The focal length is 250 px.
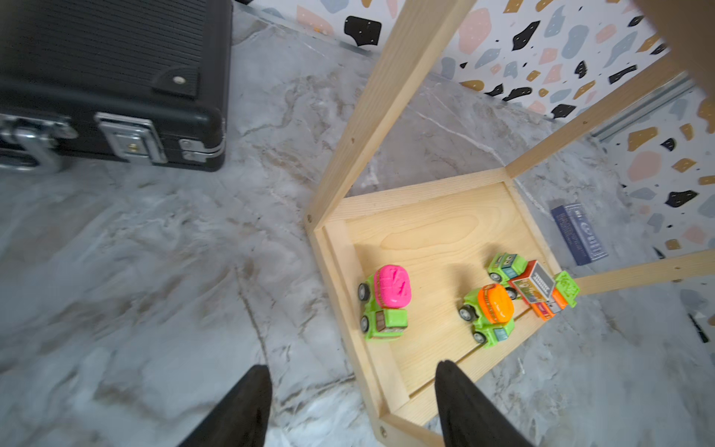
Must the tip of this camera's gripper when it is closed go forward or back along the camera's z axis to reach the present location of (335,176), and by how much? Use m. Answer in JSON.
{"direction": "forward", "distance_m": 0.063}

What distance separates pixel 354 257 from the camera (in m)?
0.21

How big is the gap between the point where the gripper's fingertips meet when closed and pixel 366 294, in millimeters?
99

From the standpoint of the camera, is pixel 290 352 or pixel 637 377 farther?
pixel 637 377

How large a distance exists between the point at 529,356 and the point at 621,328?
21.8 cm

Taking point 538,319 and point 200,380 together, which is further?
point 538,319

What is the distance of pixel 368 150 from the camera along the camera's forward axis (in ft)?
0.42

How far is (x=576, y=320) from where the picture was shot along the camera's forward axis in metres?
0.34

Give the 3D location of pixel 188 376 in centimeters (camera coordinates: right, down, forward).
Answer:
(-10.7, 8.7, 16.3)

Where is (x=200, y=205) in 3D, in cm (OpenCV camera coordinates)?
(-12.3, -2.0, 20.1)

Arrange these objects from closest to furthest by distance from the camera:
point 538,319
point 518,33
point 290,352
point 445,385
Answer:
point 445,385 < point 290,352 < point 538,319 < point 518,33

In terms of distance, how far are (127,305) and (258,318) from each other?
0.08 metres

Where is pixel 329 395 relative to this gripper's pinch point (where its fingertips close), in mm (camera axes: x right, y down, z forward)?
(-18, 66, 96)

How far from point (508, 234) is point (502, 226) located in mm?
12

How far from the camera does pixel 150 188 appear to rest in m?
0.19

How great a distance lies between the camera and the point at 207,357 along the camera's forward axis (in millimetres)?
170

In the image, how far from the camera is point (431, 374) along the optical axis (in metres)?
0.21

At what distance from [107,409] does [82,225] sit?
0.11 m

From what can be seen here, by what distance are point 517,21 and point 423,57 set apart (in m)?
0.45

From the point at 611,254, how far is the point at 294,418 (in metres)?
0.56

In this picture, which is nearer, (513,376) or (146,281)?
(146,281)

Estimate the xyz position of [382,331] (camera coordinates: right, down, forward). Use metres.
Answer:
(0.021, 0.067, 0.181)

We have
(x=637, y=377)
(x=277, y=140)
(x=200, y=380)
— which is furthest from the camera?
(x=637, y=377)

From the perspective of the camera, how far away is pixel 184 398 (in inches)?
6.23

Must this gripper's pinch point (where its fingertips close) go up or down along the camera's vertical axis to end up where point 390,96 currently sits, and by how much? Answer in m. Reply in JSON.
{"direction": "up", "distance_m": 0.103}

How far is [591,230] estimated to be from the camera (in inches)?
15.55

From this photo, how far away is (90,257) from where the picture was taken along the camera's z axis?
0.538 ft
